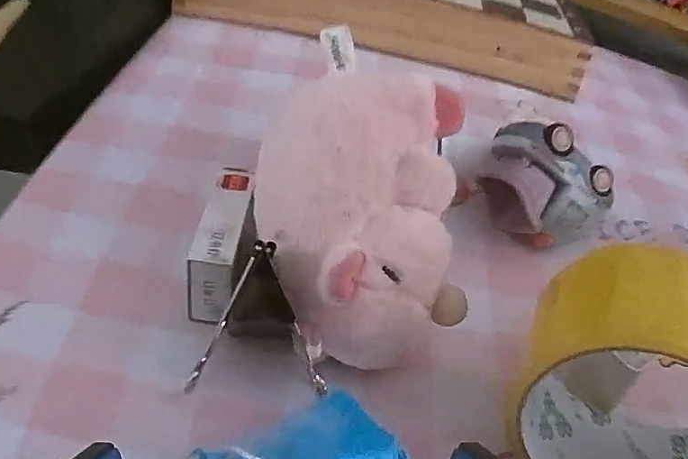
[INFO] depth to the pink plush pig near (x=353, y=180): 21.4 centimeters
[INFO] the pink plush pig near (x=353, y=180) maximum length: 10.3 centimeters
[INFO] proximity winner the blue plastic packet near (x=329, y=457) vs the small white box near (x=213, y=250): the blue plastic packet
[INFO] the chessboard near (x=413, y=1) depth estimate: 39.5 centimeters
